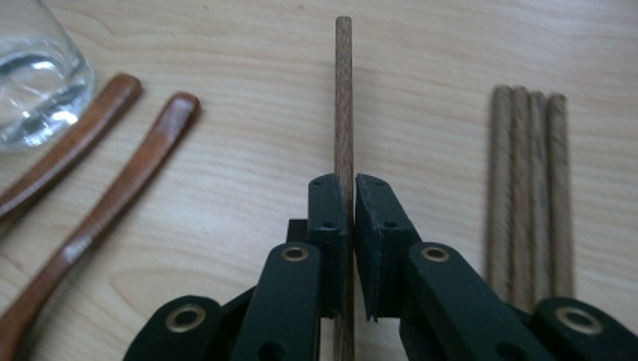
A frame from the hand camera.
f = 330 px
Depth reading at point x=252, y=127? Tell me briefly.
Somewhere near 15.2 centimetres.
distance camera the single brown chopstick at x=343, y=97
Tell me briefly.
Its depth is about 12.5 centimetres.
At what distance from the camera does point x=85, y=15 appear? Tell me briefly.
The depth is 19.7 centimetres.
